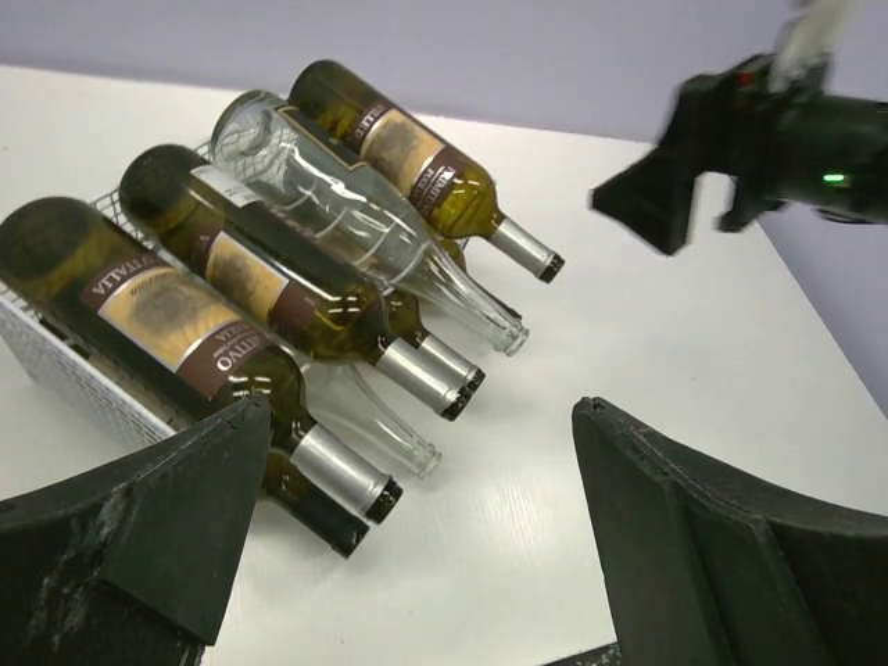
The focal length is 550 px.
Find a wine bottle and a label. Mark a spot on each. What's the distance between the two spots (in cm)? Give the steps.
Wine bottle: at (140, 312), depth: about 31.4 cm
Label: at (192, 333), depth: about 31.6 cm
Offset across the image: about 3.2 cm
Depth offset = 31.6 - 31.4 = 0.2 cm
Straight-line distance = sqrt(offset across the image^2 + depth offset^2) = sqrt(3.2^2 + 0.2^2) = 3.2 cm
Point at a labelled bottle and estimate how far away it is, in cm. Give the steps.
Location: (214, 225)
Opposite edges: (131, 163), (461, 410)
Apparent span = sqrt((461 - 131)^2 + (410 - 163)^2) = 412 px
Physical span: about 29.2 cm
Distance from the camera = focal length * physical span / apparent span = 550 * 29.2 / 412 = 39.0 cm
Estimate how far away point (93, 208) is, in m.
0.356
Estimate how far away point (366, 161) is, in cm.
48.2
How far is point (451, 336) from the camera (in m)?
0.600
